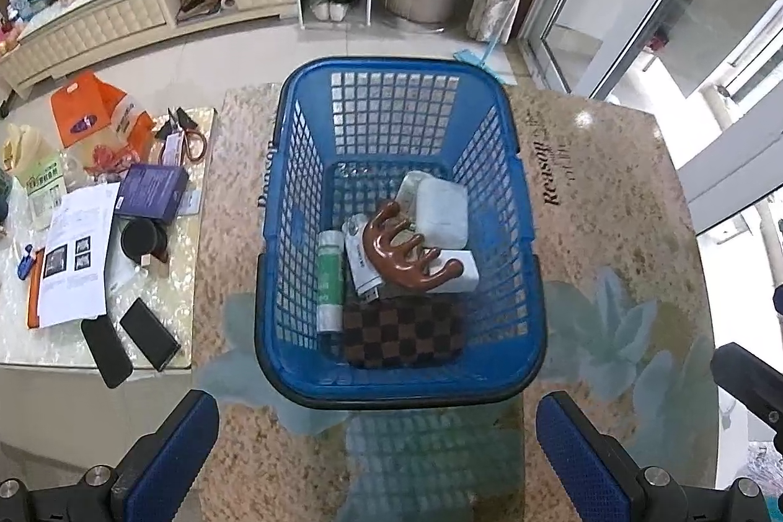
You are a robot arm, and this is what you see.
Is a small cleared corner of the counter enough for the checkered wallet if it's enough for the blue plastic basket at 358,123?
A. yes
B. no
A
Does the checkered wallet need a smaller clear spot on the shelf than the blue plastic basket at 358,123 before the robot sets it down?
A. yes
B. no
A
